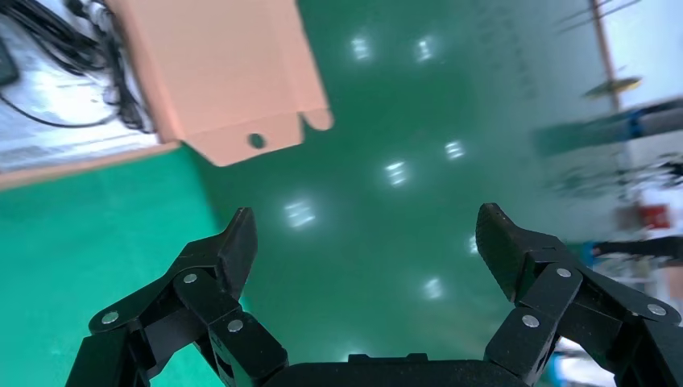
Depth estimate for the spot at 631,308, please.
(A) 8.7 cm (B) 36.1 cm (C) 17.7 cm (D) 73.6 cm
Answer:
(A)
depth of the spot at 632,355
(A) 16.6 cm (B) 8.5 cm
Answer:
(B)
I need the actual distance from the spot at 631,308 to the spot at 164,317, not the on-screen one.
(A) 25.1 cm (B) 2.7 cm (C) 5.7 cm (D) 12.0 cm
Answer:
(D)
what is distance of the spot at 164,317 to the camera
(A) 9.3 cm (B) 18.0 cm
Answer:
(A)
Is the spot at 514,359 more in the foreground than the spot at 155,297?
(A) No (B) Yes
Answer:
(B)
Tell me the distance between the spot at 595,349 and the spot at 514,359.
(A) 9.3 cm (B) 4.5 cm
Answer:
(B)
